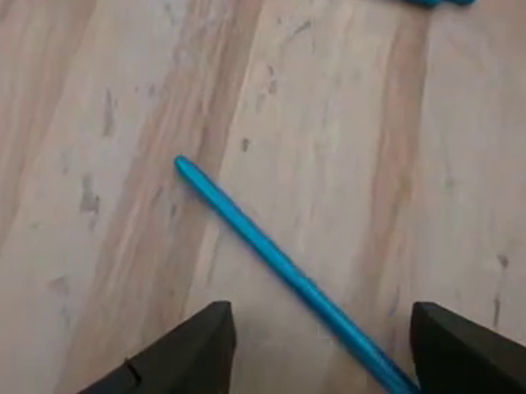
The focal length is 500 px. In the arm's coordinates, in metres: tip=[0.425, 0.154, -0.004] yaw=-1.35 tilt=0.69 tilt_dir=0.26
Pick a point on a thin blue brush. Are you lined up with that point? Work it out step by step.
Thin blue brush: at (284, 272)
Going straight down, the gripper lands at: (318, 321)
Offset right in the image ≈ -0.007 m
Offset up in the image ≈ 0.011 m
Image right, in the arm's axes = (cos(yaw), sin(yaw)) = (cos(-1.35), sin(-1.35)) = (0.219, -0.976)
Image up, in the arm's axes = (-sin(yaw), cos(yaw)) = (0.976, 0.219)
Move = offset right · image right + offset up · image up = -0.007 · (0.219, -0.976) + 0.011 · (0.976, 0.219) = (0.009, 0.009) m
New position = tip + move = (0.425, 0.154) + (0.009, 0.009) = (0.434, 0.163) m
Length of the move = √(0.009² + 0.009²) = 0.013 m
Lined up (within 0.02 m)? 0.013 < 0.02, so yes
